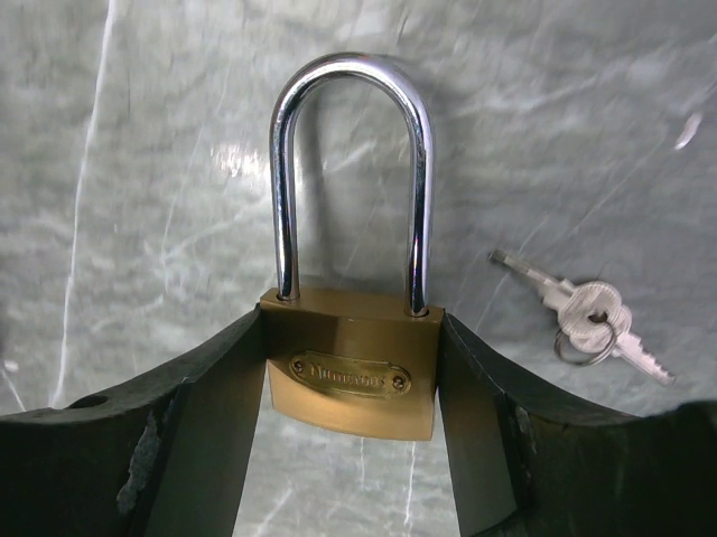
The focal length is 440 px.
Measured from the camera, the closer of the shackle near (x=366, y=67) and the brass padlock near (x=352, y=355) is the shackle.
A grasp on the brass padlock near (x=352, y=355) requires a jaw opening of about 45 mm.
The physical length of the brass padlock near (x=352, y=355) comes to roughly 112 mm.
The Euclidean distance from the brass padlock near (x=352, y=355) to the shackle near (x=366, y=67) measures 79 mm.
